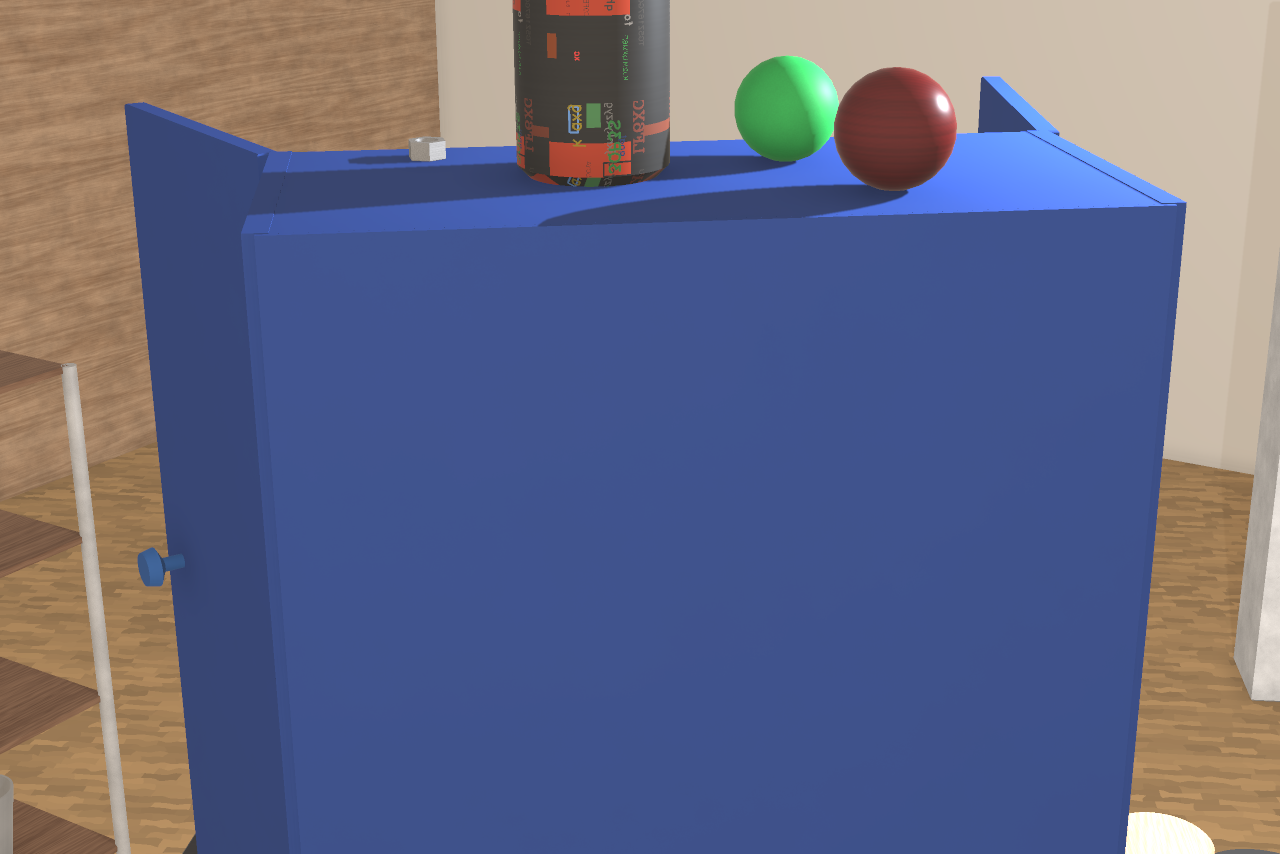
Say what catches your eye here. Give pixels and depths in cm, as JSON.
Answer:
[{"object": "ball", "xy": [786, 108], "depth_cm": 96.5}]

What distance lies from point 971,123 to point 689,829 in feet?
12.897

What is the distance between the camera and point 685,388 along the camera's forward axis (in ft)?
2.917

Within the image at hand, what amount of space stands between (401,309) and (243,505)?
345 mm

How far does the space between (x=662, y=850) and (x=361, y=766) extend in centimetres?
16.8

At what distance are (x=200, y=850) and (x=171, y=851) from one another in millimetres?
1670

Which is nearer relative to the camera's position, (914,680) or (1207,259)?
(914,680)

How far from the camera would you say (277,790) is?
47.46 inches

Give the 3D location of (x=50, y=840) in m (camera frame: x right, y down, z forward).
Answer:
(-0.821, 0.576, 2.540)

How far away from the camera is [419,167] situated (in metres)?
0.990

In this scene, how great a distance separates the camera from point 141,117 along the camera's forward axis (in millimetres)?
1177

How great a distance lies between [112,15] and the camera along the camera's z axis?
14.611ft

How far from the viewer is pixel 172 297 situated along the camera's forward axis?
1193 millimetres

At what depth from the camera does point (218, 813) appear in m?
1.323

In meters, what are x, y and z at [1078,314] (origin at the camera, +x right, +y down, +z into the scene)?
(0.217, -0.056, 0.902)

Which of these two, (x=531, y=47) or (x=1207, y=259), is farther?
(x=1207, y=259)

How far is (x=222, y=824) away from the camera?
1320 mm

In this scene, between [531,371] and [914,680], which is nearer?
[531,371]
